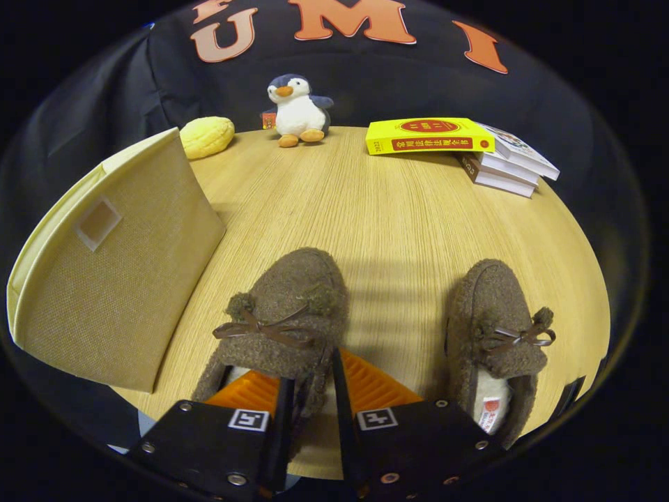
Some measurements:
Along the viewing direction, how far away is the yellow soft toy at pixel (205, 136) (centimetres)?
About 42.3 centimetres from the camera.
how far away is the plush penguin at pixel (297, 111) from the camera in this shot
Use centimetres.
Estimated at 41.7 centimetres.
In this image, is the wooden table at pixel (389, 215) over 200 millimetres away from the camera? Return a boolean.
True
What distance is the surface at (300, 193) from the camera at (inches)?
13.5 inches from the camera.
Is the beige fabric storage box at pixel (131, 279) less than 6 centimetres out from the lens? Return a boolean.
False
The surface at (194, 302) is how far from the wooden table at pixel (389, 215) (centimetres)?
About 27.2 centimetres.
